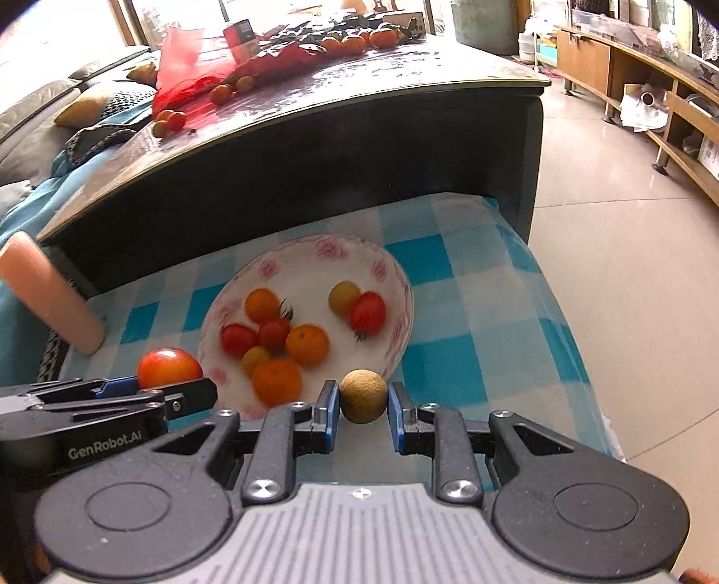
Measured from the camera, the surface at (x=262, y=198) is 32.8 cm away.
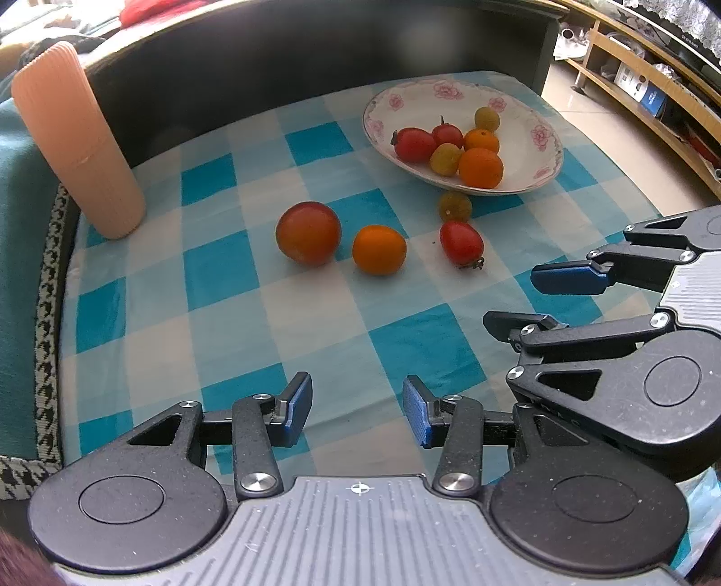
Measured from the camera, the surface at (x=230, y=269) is 23.5 cm away.
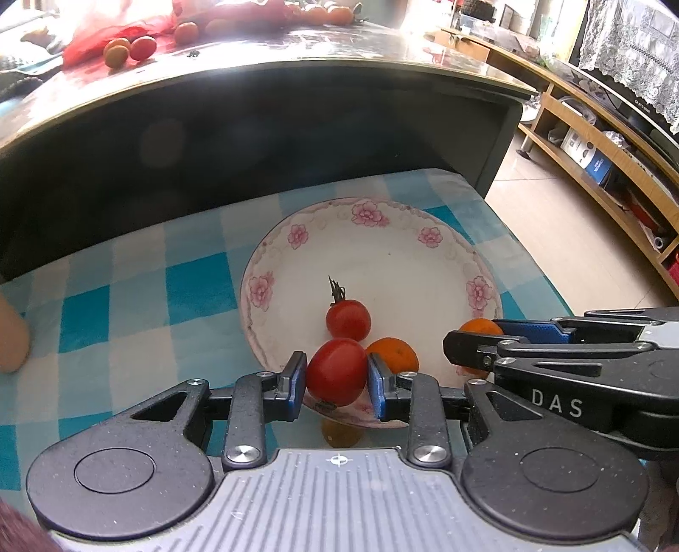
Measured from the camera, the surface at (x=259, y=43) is 23.2 cm away.
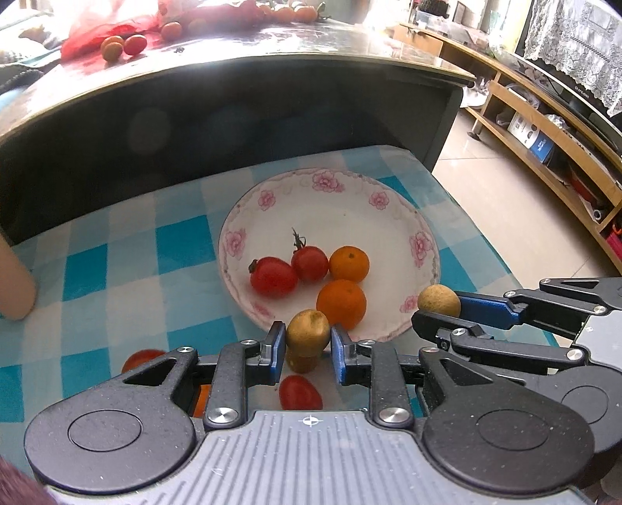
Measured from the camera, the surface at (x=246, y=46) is 22.7 cm away.
